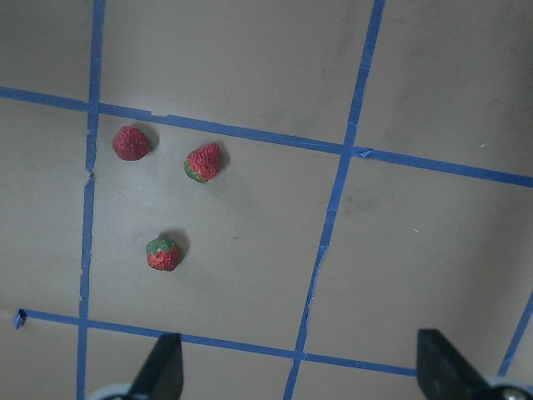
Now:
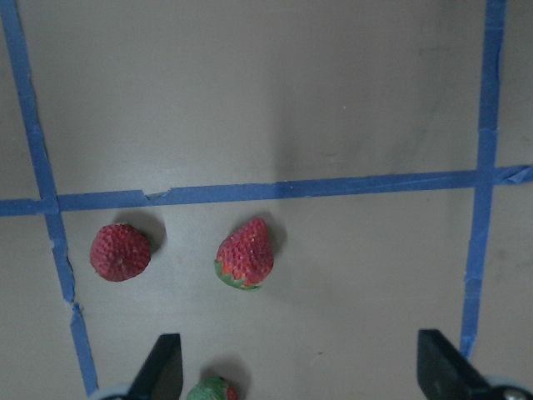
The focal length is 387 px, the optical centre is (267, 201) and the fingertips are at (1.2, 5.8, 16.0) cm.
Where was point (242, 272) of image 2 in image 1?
[199, 168]
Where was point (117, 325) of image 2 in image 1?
[114, 192]
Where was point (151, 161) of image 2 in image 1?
[160, 96]
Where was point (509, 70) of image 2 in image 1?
[369, 92]
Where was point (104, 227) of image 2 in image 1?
[125, 126]
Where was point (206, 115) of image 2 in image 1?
[198, 77]
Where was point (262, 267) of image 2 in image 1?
[211, 169]
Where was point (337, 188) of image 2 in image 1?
[264, 137]
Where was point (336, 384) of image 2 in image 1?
[241, 260]
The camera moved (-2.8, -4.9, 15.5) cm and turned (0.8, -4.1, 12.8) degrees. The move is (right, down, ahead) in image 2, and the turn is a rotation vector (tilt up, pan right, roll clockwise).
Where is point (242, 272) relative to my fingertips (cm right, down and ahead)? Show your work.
In image 1: (199, 168)
Lens distortion: small
Corrected for the turn = (199, 168) rotated by (-0.8, 4.1, -12.8) degrees = (222, 186)
Disparity in y = 186 - 272 = -86 px
Pixels from centre = 186 - 201 = -15 px
Depth = (focal length * move down - pixels from centre * move ahead) / disparity = (387 * (-4.9) - (-15) * 15.5) / (-86) = (-1896.3 - (-232.5)) / (-86) = -1663.8 / (-86) = 19.3 cm
Right of the camera = (x - centre x) * depth / focal length = (242 - 267) * 19.3 / 387 = -1.2 cm
Down from the camera = (y - centre y) * depth / focal length = (272 - 201) * 19.3 / 387 = 3.5 cm
From the fingertips = (right, down, depth) - fingertips = (-1.2, 3.5, 19.3) - (1.2, 5.8, 16.0) = (-2.4, -2.3, 3.3) cm
Between the fingers? no
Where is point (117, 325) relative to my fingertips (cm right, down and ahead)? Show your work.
In image 1: (114, 192)
Lens distortion: small
Corrected for the turn = (114, 192) rotated by (-0.8, 4.1, -12.8) degrees = (147, 228)
Disparity in y = 228 - 325 = -97 px
Pixels from centre = 228 - 201 = 27 px
Depth = (focal length * move down - pixels from centre * move ahead) / disparity = (387 * (-4.9) - 27 * 15.5) / (-97) = (-1896.3 - 418.5) / (-97) = -2314.8 / (-97) = 23.9 cm
Right of the camera = (x - centre x) * depth / focal length = (117 - 267) * 23.9 / 387 = -9.3 cm
Down from the camera = (y - centre y) * depth / focal length = (325 - 201) * 23.9 / 387 = 7.7 cm
From the fingertips = (right, down, depth) - fingertips = (-9.3, 7.7, 23.9) - (1.2, 5.8, 16.0) = (-10.5, 1.9, 7.9) cm
Between the fingers? no
